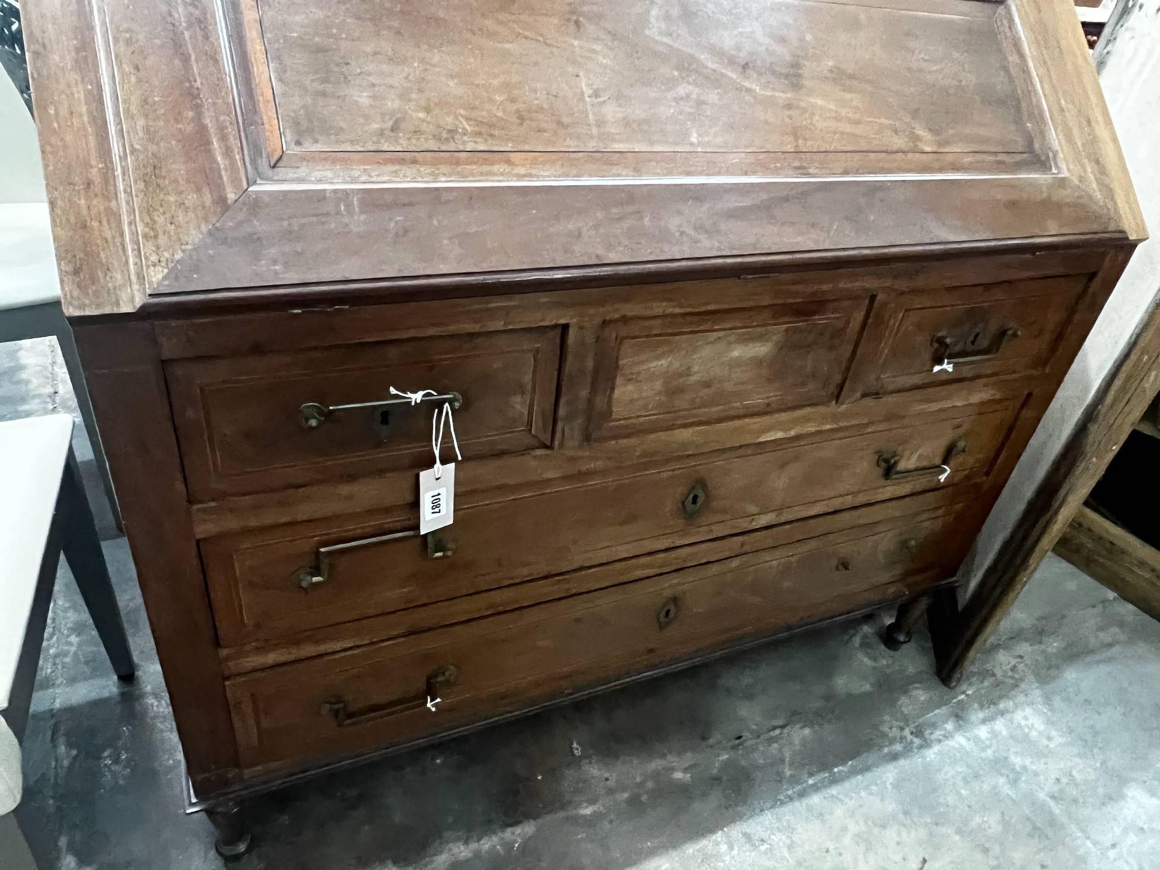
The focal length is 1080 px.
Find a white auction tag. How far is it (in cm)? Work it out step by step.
Position in the image: (436, 498)
Endpoints: (431, 530), (441, 465)
Span in the image = √((441 - 431)² + (530 - 465)²) = 66 px
Physical span ≈ 5.7 cm
Distance from the camera = focal length · physical span / span in the image = 1080 · 5.7 / 66 = 93.3 cm
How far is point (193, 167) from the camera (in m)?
0.78
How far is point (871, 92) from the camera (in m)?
1.04
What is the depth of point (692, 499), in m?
1.09
